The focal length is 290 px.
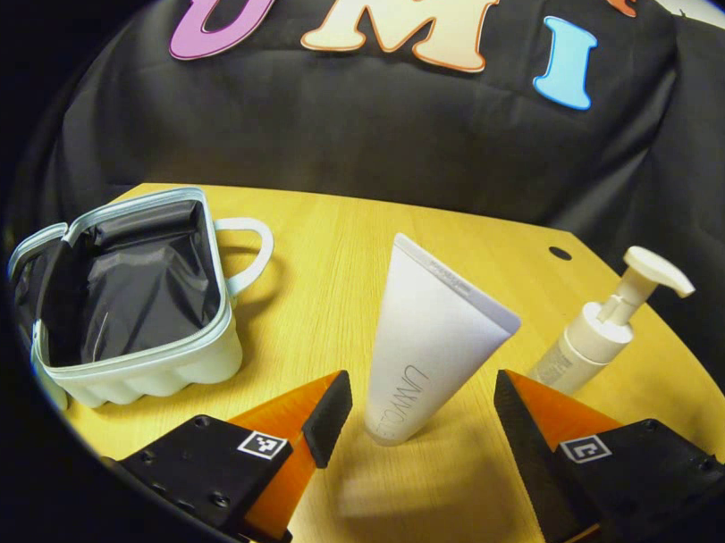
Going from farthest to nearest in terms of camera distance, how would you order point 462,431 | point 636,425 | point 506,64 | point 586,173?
point 586,173 → point 506,64 → point 462,431 → point 636,425

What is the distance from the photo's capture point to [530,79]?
36.1cm

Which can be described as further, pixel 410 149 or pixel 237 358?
pixel 410 149

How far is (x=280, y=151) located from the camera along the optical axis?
50.1 cm

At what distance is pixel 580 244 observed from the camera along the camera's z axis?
21.14 inches

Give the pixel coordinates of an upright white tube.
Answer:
(430, 344)

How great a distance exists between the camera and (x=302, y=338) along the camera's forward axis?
0.858ft

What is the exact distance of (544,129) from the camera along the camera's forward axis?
16.87 inches

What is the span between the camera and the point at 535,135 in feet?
1.45

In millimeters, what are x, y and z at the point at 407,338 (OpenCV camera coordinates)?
(15, 28, 99)

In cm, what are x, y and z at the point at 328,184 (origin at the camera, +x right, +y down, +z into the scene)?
(-7.4, -19.5, 54.7)

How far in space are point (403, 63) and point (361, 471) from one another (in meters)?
0.62

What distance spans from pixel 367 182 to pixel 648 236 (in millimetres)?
734

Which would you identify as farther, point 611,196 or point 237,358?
point 611,196

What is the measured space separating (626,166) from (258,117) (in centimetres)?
86.4

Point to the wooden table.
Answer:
(412, 237)

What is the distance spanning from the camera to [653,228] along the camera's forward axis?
1.448 ft

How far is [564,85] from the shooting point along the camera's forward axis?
353 mm

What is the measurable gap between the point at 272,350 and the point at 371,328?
4.03 inches
